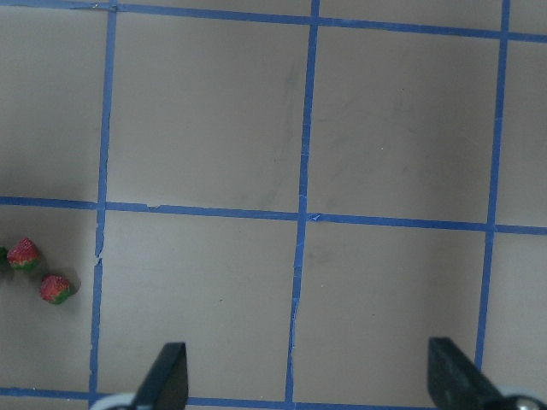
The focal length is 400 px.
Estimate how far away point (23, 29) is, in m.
0.466
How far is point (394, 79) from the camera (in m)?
0.480
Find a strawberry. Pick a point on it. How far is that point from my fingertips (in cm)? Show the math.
Where the fingertips would meet: at (304, 349), depth ≈ 16.0 cm
Strawberry: at (23, 254), depth ≈ 45.2 cm
Forward = object depth - fingertip depth = 45.2 - 16.0 = 29.2 cm
Right of the fingertips ≈ -29.9 cm
Down from the fingertips ≈ -0.3 cm
Total distance = √(forward² + right² + down²) = √(29.2² + (-29.9)² + (-0.3)²) = 41.8 cm
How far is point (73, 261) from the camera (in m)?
0.481
